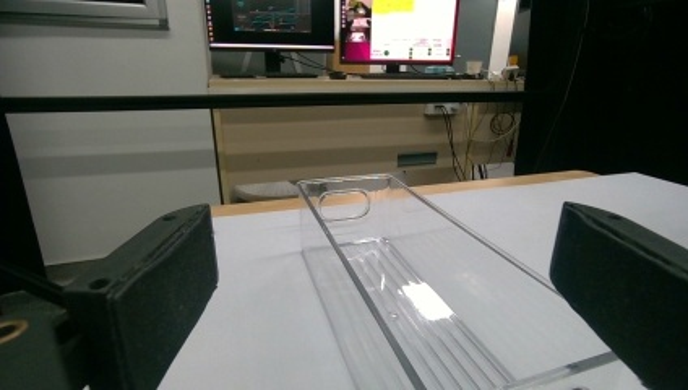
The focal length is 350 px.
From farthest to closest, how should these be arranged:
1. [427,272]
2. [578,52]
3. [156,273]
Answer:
[578,52] > [427,272] > [156,273]

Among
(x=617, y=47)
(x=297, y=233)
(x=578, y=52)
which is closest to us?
(x=297, y=233)

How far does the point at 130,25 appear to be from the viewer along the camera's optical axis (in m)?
1.156

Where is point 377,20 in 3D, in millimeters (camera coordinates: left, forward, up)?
(-162, 1767, 879)

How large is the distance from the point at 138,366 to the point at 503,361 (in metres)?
0.232

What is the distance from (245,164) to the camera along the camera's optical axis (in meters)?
1.473

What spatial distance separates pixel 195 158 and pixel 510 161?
1522mm

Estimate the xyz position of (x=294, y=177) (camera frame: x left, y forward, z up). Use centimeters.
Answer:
(22.4, 156.3, 7.6)

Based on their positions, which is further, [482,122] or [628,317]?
[482,122]

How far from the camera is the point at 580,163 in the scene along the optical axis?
4.537 ft

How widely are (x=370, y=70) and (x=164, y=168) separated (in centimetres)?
117.3

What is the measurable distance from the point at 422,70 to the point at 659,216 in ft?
5.642

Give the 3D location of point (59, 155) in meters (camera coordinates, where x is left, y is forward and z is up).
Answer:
(1.000, 1.220, 0.139)

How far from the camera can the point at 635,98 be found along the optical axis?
3.823ft

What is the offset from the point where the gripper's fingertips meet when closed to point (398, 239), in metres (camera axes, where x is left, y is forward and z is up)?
(-0.044, 0.240, -0.037)

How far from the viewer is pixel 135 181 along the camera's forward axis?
1.320 meters

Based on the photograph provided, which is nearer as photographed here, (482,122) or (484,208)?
(484,208)

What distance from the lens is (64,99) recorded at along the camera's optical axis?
0.945 metres

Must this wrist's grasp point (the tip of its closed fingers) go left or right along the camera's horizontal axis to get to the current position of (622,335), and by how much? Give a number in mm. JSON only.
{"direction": "right", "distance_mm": 49}

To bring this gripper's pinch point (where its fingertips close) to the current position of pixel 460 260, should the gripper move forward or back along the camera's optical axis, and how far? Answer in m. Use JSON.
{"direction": "forward", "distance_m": 0.142}

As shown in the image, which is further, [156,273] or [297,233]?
[297,233]

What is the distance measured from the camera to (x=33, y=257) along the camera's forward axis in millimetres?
1074

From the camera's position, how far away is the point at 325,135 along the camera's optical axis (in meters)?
1.526

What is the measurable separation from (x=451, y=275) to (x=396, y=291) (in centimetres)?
5.2

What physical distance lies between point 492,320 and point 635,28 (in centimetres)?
139.2

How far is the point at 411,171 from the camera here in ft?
5.701

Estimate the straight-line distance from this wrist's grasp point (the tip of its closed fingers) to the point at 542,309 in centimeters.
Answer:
13.6
